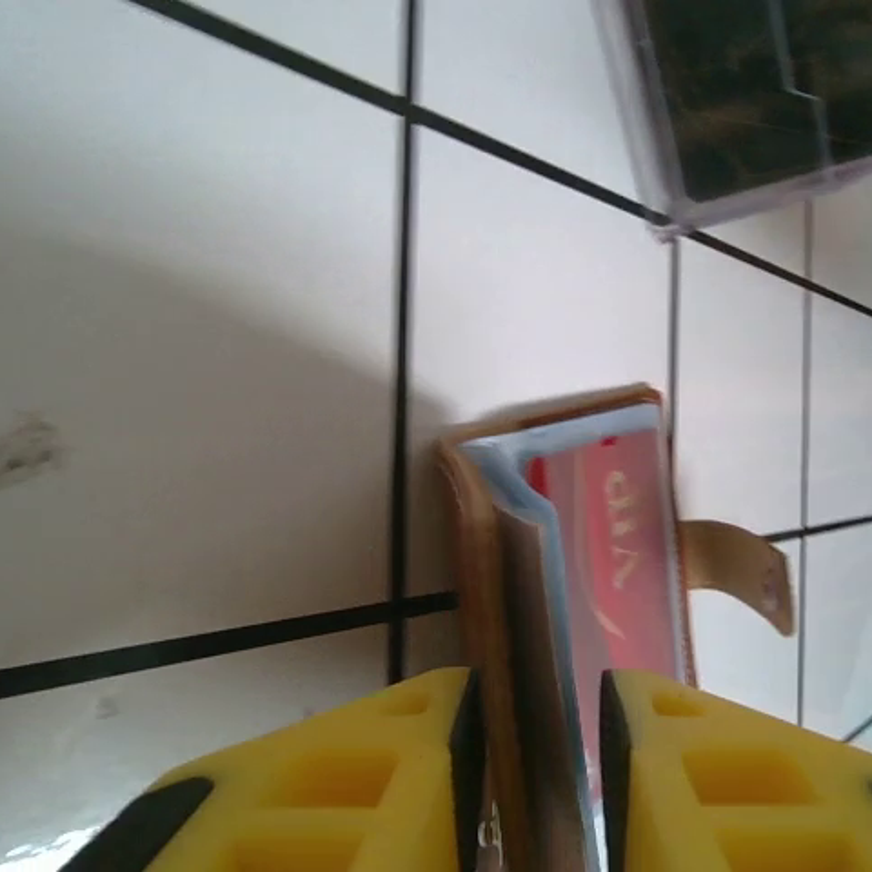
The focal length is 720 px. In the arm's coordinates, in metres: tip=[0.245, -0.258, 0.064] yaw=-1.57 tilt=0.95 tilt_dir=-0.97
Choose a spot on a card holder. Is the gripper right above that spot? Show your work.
Card holder: pixel (573, 527)
Where the gripper would land: (313, 633)
Gap right in the picture ~ 0.059 m
Gap up in the picture ~ 0.016 m
Picture right, in the arm's axes = (cos(yaw), sin(yaw)) = (cos(-1.57), sin(-1.57)) = (0.001, -1.000)
Picture up, in the arm's axes = (-sin(yaw), cos(yaw)) = (1.000, 0.001)
Move = gap right * picture right + gap up * picture up = 0.059 * (0.001, -1.000) + 0.016 * (1.000, 0.001) = (0.016, -0.059) m
Target = tip + move = (0.245, -0.258) + (0.016, -0.059) = (0.261, -0.317) m
Distance to move = sqrt(0.016**2 + (-0.059)**2) = 0.061 m
Lined up (within 0.02 m)? 0.061 >= 0.02, so no
